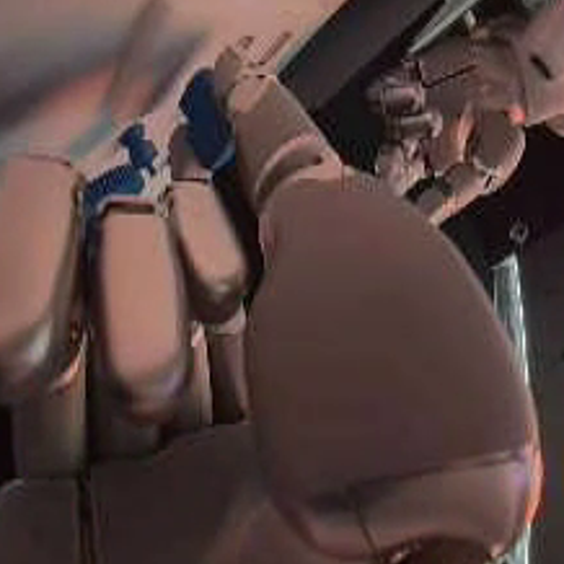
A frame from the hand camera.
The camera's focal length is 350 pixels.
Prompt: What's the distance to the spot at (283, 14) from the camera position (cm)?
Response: 13.7

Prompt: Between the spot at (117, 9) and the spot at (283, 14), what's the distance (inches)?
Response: 3.5

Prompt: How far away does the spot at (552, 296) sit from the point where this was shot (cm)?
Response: 202.0

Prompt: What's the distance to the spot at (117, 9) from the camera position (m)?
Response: 0.073

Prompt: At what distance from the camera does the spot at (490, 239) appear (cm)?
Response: 261.0

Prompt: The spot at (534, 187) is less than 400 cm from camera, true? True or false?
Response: true

